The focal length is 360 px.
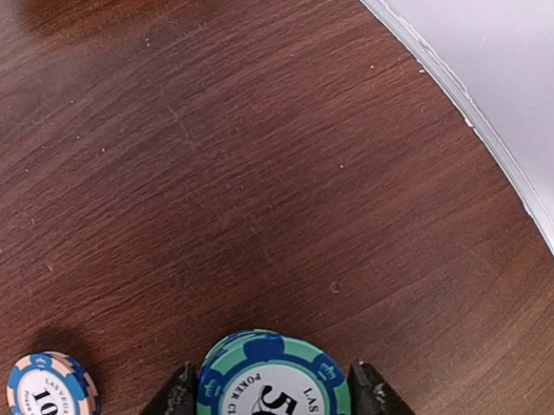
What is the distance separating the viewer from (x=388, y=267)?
0.444 feet

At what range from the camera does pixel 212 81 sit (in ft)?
0.504

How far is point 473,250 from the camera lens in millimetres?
138

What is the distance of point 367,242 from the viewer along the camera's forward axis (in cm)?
13.8

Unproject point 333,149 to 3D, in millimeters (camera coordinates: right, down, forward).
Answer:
(24, -24, 147)

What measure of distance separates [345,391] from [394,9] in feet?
0.819

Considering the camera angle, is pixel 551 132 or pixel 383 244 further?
pixel 551 132

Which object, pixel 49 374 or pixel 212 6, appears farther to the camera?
pixel 212 6

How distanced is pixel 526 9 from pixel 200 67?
0.572 feet

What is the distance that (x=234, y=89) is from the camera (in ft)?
0.501

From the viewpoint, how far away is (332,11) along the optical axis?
0.168 m

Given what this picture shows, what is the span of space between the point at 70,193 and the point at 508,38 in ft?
0.791

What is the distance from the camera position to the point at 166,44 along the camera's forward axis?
0.521ft

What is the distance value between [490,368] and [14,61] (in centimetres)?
29.1

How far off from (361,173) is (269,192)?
0.127 feet

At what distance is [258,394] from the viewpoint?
0.268 feet

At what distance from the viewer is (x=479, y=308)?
132 millimetres

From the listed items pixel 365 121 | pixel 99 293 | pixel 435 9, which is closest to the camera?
pixel 99 293

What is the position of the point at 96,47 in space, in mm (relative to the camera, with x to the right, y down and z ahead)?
(-95, -83, 158)

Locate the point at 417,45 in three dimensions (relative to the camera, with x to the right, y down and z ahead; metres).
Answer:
(0.101, -0.114, 0.223)

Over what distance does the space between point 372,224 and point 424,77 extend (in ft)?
0.268

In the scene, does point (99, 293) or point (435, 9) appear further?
point (435, 9)

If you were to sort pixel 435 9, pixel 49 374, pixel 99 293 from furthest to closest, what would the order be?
pixel 435 9, pixel 99 293, pixel 49 374
